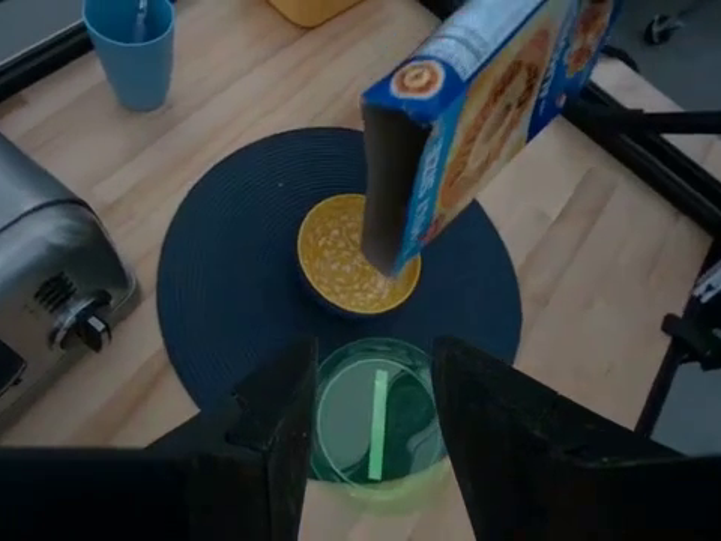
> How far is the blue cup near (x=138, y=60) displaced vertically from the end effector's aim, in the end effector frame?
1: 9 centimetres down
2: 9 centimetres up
2
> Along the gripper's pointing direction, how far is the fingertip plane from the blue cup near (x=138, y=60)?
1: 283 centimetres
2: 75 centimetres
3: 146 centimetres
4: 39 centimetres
4
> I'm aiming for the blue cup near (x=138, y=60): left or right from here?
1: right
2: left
2
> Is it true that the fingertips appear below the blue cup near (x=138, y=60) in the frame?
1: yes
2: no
1
